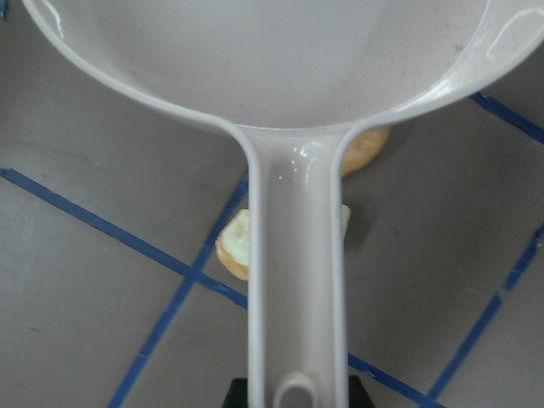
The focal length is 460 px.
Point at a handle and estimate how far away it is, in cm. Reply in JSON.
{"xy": [297, 355], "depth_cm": 15.4}
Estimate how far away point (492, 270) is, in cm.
38.6
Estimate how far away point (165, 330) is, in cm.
39.6
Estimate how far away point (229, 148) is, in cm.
37.3
